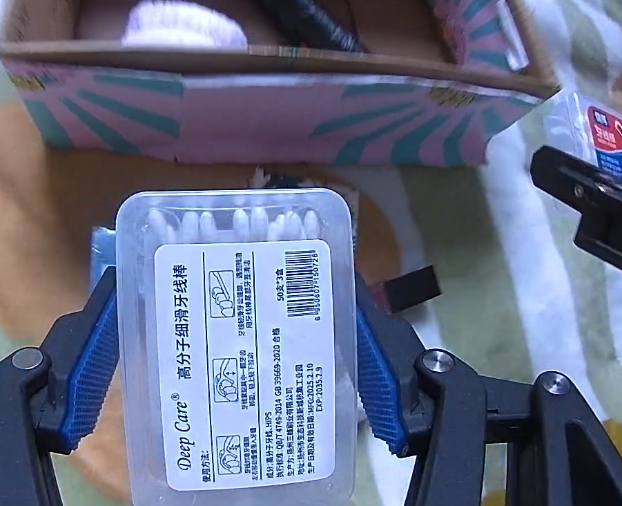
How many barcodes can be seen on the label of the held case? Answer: One
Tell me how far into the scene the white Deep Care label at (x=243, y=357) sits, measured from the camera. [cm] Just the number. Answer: 9.8
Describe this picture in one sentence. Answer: A gripper with blue ridged pads holds a clear plastic case of Deep Care floss picks above a patterned cloth, with an open cardboard box decorated in pink and teal behind it.
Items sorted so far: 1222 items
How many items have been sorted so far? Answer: So far, 1222 items have been sorted.
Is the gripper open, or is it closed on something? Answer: Closed on a plastic case
